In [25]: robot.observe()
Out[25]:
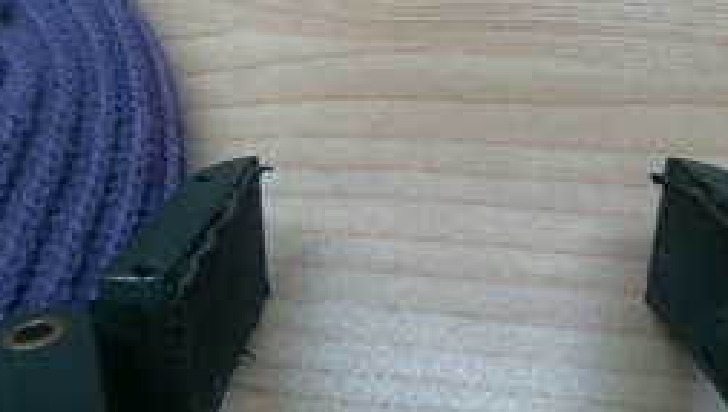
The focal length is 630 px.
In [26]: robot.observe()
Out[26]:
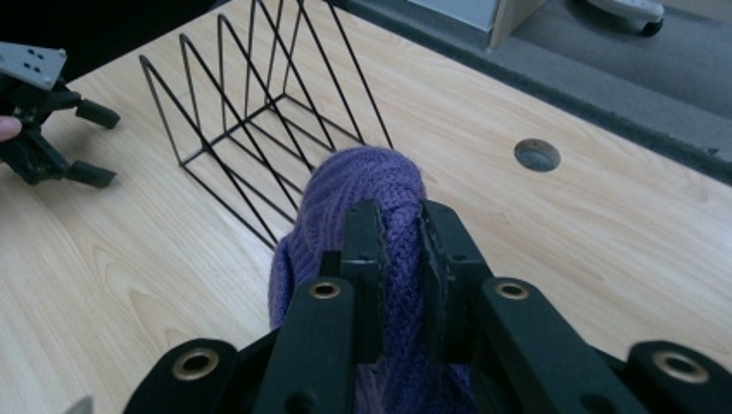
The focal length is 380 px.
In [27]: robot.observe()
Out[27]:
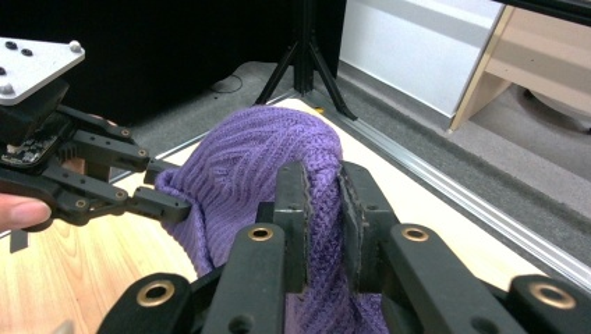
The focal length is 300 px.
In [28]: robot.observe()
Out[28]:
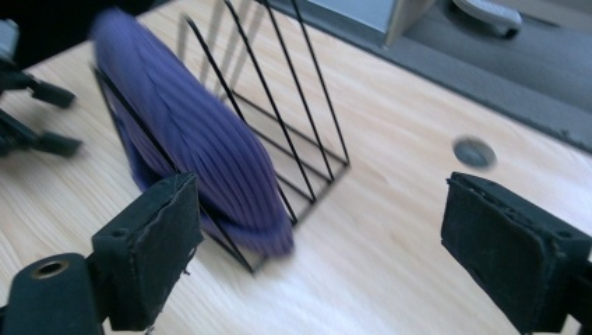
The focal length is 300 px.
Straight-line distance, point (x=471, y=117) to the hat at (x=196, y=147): 35.4 cm.
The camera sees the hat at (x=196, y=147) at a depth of 19.9 cm.
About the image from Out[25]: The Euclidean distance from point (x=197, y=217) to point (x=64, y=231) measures 3.9 cm.
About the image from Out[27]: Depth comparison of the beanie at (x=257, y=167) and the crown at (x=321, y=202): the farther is the beanie.
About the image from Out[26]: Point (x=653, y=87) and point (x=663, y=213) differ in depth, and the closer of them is point (x=663, y=213).
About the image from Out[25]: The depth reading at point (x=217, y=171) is 8.9 cm.
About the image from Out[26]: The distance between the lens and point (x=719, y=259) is 33.6 cm.
